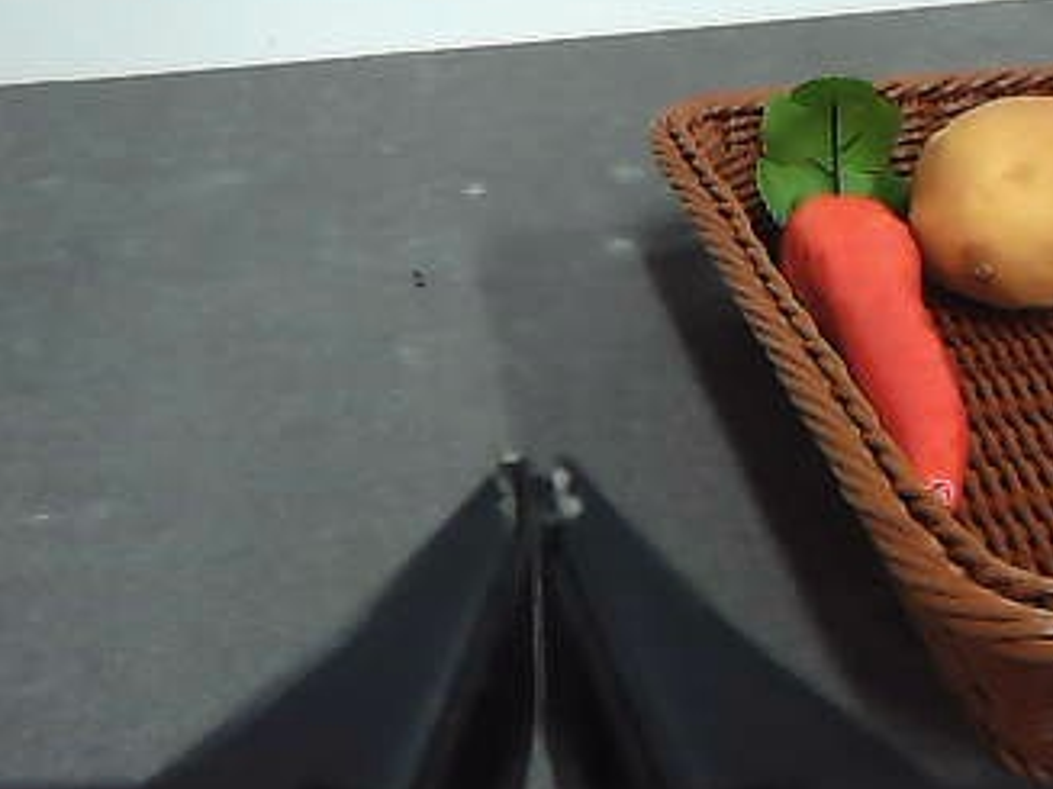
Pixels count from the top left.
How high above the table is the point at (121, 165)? roughly 0 inches
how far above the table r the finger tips roughly 6 inches
